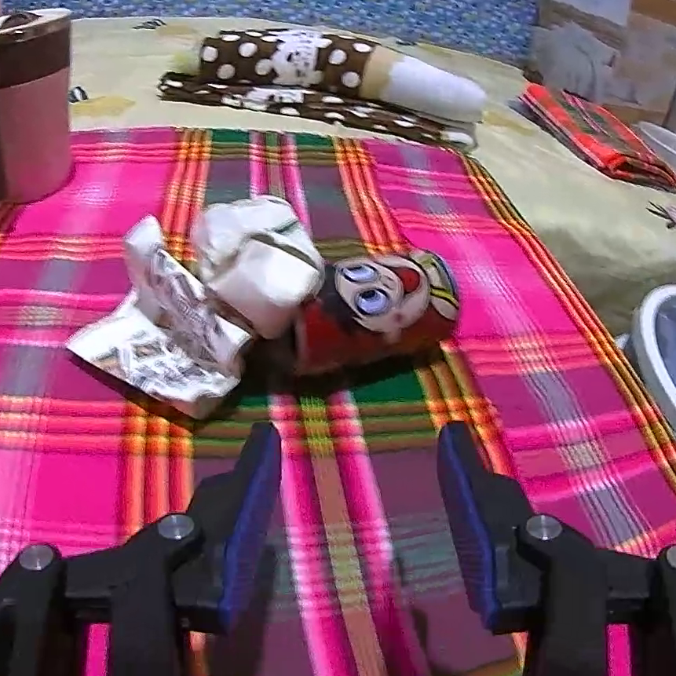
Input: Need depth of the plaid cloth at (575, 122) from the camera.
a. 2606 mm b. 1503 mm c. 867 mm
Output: c.
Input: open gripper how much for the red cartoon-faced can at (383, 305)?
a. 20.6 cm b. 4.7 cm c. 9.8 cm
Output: b.
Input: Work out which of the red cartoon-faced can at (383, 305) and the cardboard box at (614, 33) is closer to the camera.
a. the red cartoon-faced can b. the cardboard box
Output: a.
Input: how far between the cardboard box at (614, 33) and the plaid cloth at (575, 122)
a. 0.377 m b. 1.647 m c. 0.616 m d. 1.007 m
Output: a.
